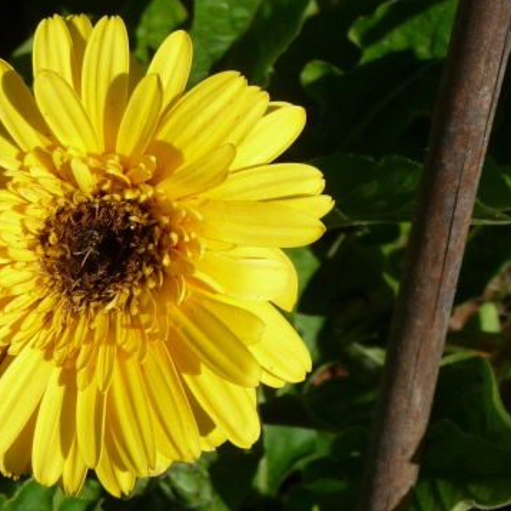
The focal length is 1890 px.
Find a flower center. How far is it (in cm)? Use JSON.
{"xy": [102, 249], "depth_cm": 40.5}
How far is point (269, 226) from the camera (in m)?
0.376
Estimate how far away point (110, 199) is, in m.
0.403
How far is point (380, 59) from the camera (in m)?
0.493
